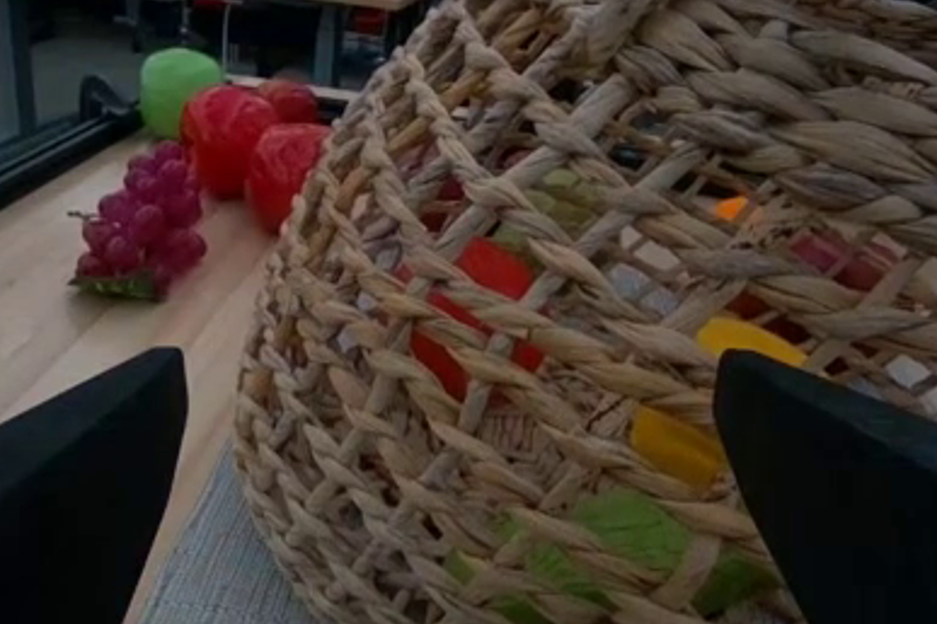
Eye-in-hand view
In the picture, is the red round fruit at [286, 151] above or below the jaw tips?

Above.

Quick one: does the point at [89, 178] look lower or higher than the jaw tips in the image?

Higher.

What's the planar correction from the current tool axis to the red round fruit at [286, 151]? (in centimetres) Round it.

Left by 8cm and down by 6cm.

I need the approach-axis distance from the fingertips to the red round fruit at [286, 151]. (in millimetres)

428mm.

